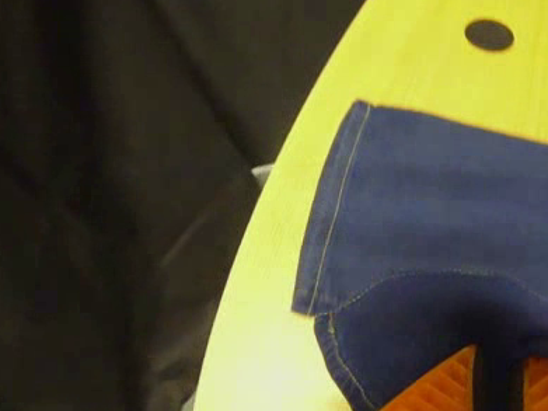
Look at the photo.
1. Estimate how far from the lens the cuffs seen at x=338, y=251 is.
about 0.325 m
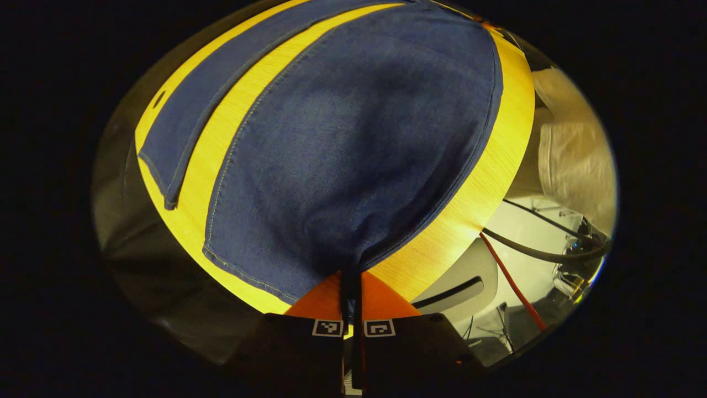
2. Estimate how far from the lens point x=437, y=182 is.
about 0.110 m
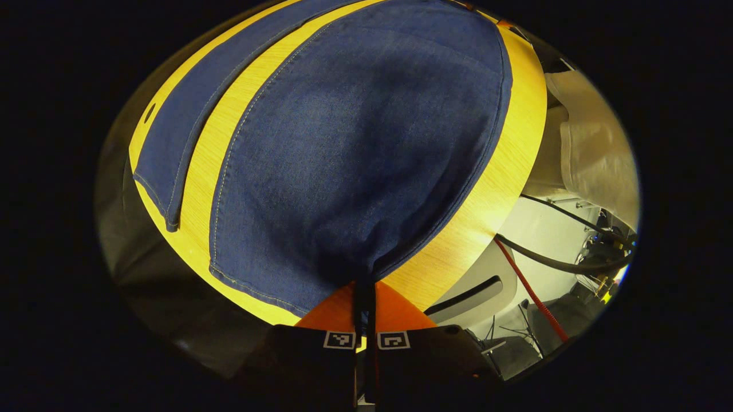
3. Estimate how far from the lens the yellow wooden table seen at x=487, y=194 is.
about 0.114 m
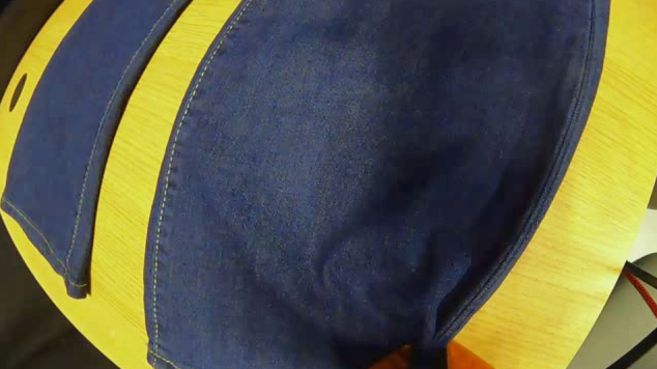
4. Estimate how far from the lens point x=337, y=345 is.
about 0.121 m
